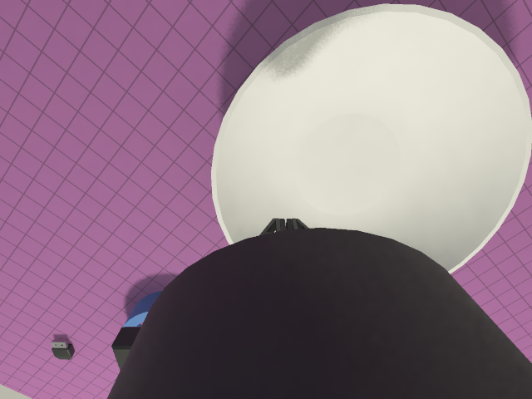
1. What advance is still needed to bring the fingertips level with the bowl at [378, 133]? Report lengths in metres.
0.085 m ahead.
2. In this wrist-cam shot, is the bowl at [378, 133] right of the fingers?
yes
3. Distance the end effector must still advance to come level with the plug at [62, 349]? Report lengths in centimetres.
Approx. 8.1 cm.
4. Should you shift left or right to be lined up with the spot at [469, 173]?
My answer: right.
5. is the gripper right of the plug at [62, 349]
yes
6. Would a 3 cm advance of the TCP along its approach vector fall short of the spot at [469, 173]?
yes
